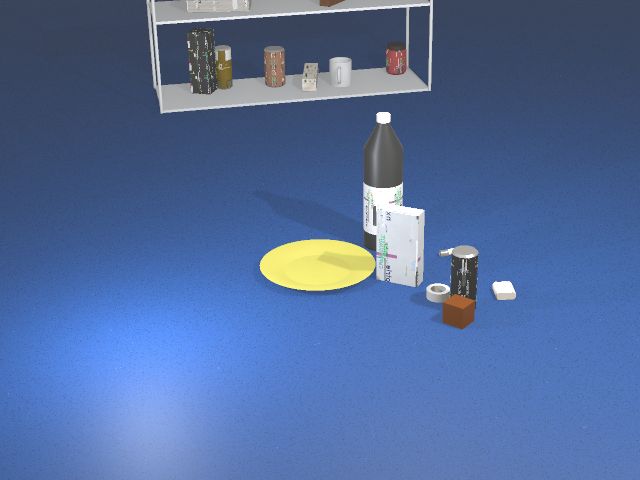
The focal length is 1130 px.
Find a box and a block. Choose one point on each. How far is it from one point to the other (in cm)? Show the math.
Box: at (400, 244), depth ≈ 236.1 cm
Block: at (458, 311), depth ≈ 221.0 cm
Gap in the image plane ≈ 16.6 cm
Depth gap = 236.1 − 221.0 = 15.1 cm
Distance = √(gap in the image plane² + depth gap²) = √(16.6² + 15.1²) = 22.4 cm
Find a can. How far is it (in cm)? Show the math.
Position in the image: (464, 272)
Opposite edges: (463, 296), (465, 245)
Apparent size = √((465 − 463)² + (296 − 245)²) = 51 px
Real size ≈ 10.2 cm
Depth = focal length × real size / apparent size = 1130 × 10.2 / 51 = 226.0 cm
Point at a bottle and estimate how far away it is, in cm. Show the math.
Position in the image: (381, 174)
Opposite edges: (363, 181), (402, 181)
Apparent size = 402 − 363 = 39 px
Real size ≈ 8.6 cm
Depth = focal length × real size / apparent size = 1130 × 8.6 / 39 = 249.2 cm
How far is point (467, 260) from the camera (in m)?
2.218
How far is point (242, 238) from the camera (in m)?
2.626
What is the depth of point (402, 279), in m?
2.393
